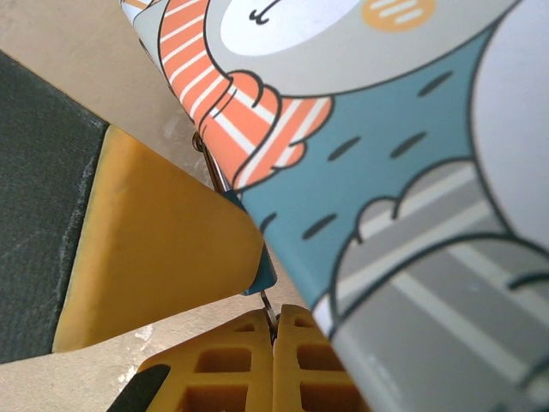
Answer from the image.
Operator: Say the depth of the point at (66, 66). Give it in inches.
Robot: Measured from the camera, the point at (66, 66) is 8.7 in away.
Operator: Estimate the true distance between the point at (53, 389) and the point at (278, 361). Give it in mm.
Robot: Measured point to point, the point at (53, 389) and the point at (278, 361) are 133 mm apart.
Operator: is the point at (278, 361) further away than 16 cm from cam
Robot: No
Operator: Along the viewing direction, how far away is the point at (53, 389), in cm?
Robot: The point at (53, 389) is at a depth of 14.2 cm.
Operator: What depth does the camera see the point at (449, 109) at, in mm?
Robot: From where the picture was taken, the point at (449, 109) is about 38 mm away.
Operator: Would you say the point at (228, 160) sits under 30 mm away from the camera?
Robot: No
